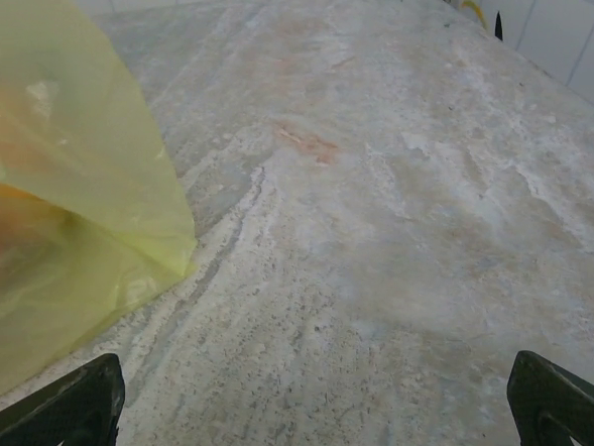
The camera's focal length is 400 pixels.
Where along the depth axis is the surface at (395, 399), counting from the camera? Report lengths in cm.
12.8 centimeters.
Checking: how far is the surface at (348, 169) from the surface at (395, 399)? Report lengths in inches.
4.8 inches.
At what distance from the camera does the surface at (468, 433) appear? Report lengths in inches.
4.7 inches.
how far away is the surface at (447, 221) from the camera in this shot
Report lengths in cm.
18.1 centimeters.
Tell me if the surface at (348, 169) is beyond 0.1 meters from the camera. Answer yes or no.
Yes.
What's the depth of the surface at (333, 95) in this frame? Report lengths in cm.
27.1 centimeters.
